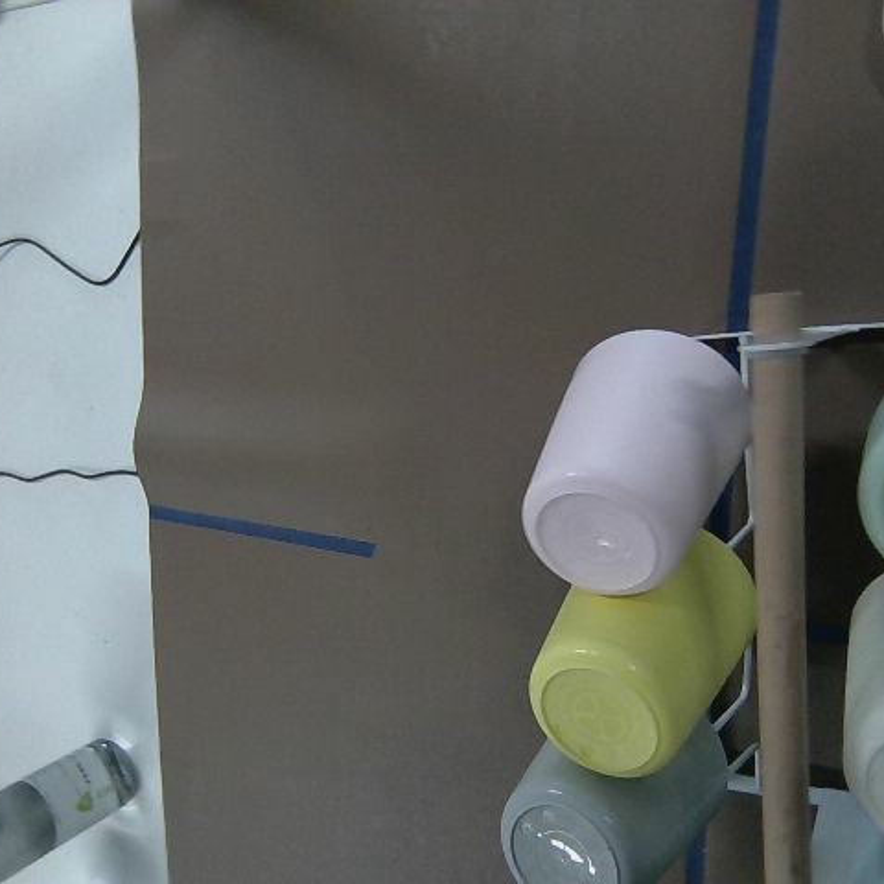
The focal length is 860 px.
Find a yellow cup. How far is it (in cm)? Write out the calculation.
Pixel: (630, 671)
Edges: (571, 757), (710, 535)
Size in the image = √((710 - 571)² + (757 - 535)²) = 262 px
True size ≈ 9.7 cm
Distance from the camera = focal length × true size / size in the image = 860 × 9.7 / 262 = 31.8 cm
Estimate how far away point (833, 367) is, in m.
0.379
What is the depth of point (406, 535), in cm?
52.3
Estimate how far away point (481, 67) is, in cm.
41.1
